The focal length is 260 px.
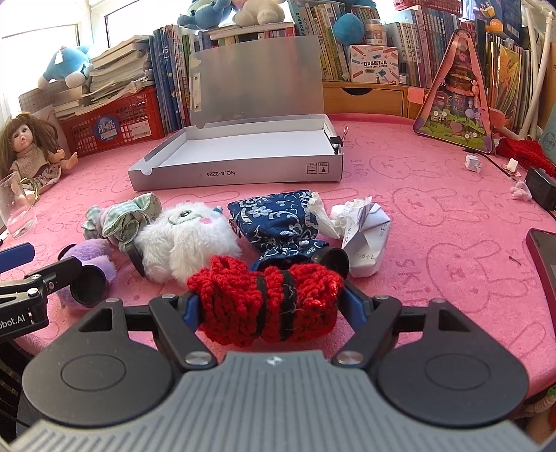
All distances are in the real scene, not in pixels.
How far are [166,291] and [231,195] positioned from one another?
14.9 cm

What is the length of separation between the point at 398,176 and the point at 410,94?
11.44 inches

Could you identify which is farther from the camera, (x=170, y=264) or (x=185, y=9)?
(x=185, y=9)

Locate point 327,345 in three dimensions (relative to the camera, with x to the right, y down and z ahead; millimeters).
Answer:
(33, 77, 145)

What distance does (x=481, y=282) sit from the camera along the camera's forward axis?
162 mm

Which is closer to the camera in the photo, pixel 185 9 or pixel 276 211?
pixel 276 211

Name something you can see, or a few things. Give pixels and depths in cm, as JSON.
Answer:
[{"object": "triangular pink toy house", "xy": [455, 97], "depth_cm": 37.9}, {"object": "red knitted roll", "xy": [264, 299], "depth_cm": 10.8}, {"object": "blue patterned roll", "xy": [278, 223], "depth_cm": 19.9}]

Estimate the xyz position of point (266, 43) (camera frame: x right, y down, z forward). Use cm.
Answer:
(-2.0, -40.9, 49.7)

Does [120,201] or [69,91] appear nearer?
[120,201]

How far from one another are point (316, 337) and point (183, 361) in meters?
0.078

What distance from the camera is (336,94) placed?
0.544m

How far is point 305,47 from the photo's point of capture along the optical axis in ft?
1.595

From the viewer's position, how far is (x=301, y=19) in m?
0.484

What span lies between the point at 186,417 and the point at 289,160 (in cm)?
29.1

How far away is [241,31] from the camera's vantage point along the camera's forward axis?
495mm

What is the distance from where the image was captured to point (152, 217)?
0.237 meters

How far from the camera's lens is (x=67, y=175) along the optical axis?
51.2cm

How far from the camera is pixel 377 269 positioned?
0.602 feet
